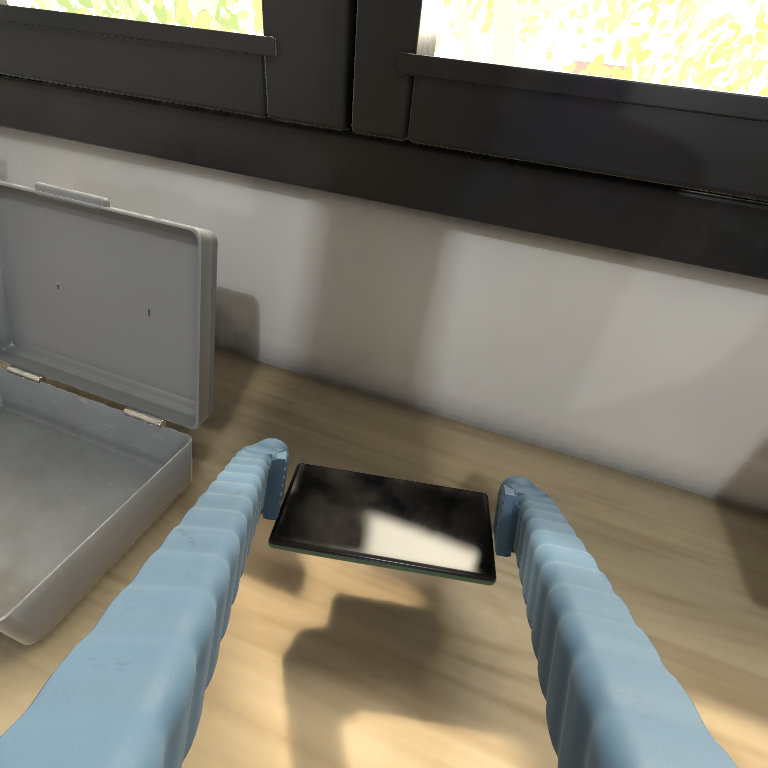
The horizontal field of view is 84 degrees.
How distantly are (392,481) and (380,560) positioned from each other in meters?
0.063

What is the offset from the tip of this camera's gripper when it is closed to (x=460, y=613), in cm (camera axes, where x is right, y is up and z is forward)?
(5.4, -10.0, 3.2)

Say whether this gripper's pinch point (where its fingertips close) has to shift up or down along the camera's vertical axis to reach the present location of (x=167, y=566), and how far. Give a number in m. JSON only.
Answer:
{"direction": "up", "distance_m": 0.028}

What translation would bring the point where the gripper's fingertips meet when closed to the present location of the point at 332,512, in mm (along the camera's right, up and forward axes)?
(-39, -12, -7)

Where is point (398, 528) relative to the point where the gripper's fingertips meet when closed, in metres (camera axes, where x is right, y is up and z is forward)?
(0.005, -0.021, -0.011)

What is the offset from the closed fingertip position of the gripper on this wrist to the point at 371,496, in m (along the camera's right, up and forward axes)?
(-0.013, -0.005, 0.007)

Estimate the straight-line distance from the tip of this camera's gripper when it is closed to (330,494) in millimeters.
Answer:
42

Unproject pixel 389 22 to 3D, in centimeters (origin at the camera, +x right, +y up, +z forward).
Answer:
(0.4, 24.3, 28.7)

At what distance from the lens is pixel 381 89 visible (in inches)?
12.21

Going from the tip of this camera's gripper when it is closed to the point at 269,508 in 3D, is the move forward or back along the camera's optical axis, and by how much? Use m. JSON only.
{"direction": "back", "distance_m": 0.036}

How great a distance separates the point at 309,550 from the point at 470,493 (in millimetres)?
121

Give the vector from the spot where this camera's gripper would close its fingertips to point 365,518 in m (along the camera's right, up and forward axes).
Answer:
(-0.017, -0.016, -0.008)

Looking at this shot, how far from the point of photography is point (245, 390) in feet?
1.666

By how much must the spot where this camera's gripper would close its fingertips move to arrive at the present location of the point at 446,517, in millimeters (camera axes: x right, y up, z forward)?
(38, -17, 0)

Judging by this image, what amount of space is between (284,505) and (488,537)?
5.44 inches

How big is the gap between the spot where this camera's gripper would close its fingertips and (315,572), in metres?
0.106

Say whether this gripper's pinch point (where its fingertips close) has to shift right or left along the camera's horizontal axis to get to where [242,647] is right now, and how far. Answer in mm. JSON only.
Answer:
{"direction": "left", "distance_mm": 101}

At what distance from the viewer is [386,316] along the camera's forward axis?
1.496 ft

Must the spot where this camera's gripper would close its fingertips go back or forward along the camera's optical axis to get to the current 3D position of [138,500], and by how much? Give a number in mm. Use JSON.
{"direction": "forward", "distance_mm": 31}

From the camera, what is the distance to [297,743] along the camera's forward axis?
0.837 feet
